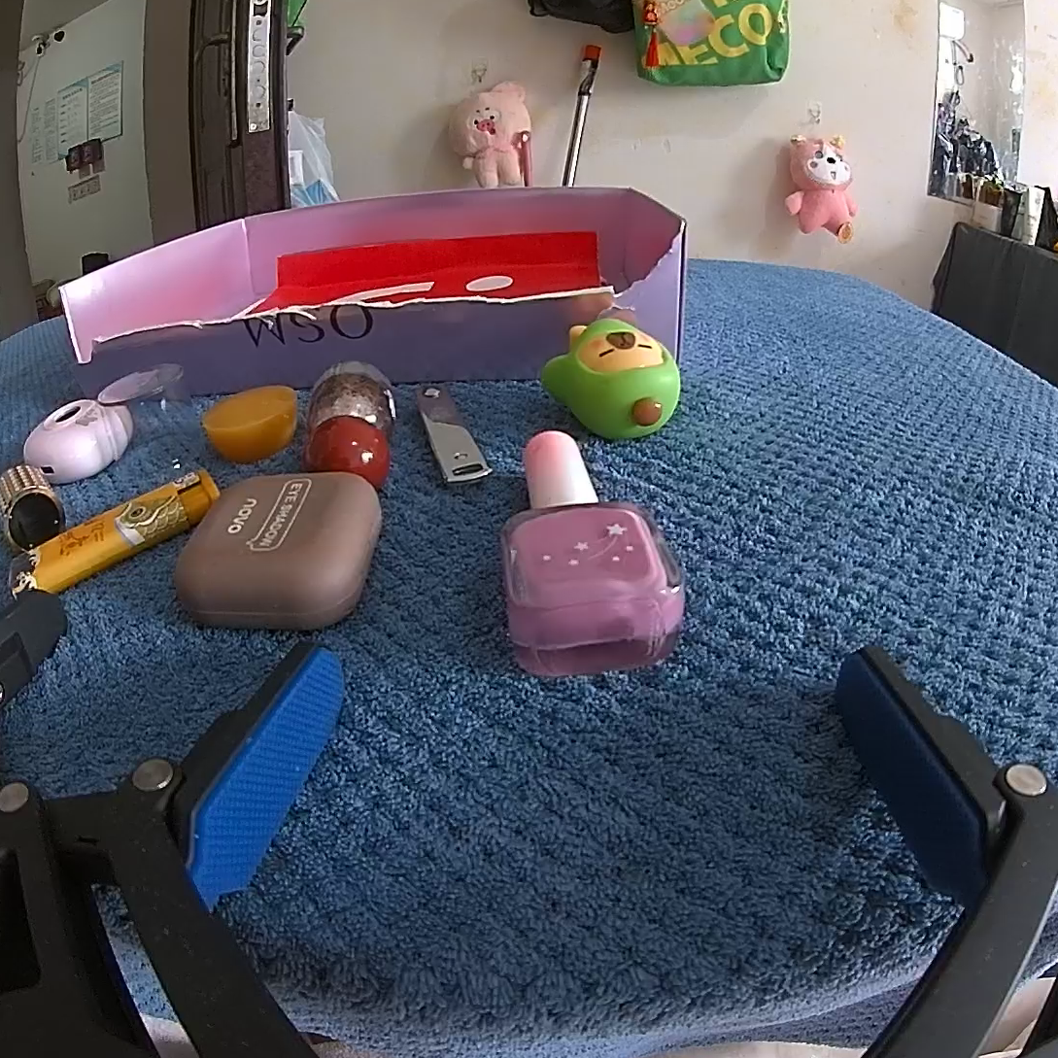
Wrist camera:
Suppose a bug flipped the camera feed horizontally. Would the red cap seen at (x=349, y=421) then show up to the left or right of the green toy?
a) right
b) left
a

Which sideways nudge to the green toy is the risky one with the nail clipper nearby, right or left from the camera's view?
a) left
b) right
a

To push the red cap seen at (x=349, y=421) off the farther of the photo's left and right edges, which side of it do I poke, left or right?
a) left
b) right
a

With +z pointing forward from the camera, does the pink nail polish bottle seen at (x=582, y=576) have the greater z coordinate compared with the nail clipper?
a) no
b) yes
a

